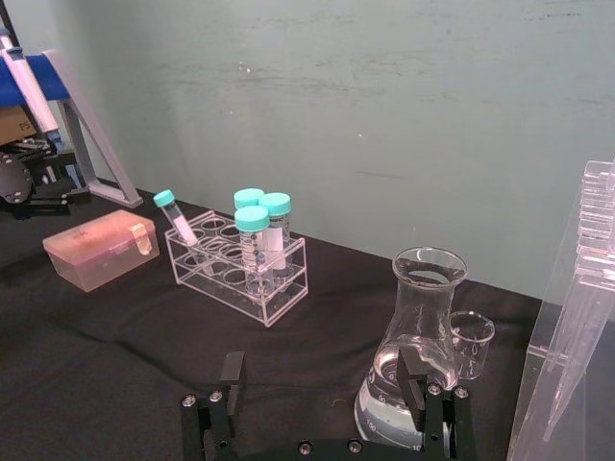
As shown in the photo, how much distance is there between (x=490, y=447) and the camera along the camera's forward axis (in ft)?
0.923

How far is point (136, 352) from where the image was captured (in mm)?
376

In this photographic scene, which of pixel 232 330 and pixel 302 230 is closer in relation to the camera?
pixel 232 330

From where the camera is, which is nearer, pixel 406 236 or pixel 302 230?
pixel 406 236

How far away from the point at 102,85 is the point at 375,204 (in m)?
1.064

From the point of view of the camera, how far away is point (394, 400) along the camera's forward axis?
23.5cm

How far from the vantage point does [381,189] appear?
34.75 inches

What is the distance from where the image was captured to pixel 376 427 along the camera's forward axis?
25.0 centimetres

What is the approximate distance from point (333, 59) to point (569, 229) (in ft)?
2.126

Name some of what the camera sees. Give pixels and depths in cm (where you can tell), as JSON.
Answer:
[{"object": "small beaker", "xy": [471, 338]}, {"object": "flask", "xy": [389, 410], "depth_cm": 23.8}]

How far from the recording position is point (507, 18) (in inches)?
23.85

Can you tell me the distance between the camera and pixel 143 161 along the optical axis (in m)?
1.384

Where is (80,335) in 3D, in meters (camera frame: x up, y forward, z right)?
(-0.111, 0.400, -0.241)

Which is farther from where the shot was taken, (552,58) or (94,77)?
(94,77)

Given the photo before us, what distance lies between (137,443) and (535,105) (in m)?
0.729

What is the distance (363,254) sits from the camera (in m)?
0.523

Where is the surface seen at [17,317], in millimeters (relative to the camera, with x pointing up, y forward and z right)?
(-99, 432, -332)

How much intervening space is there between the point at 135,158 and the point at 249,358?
1255 mm
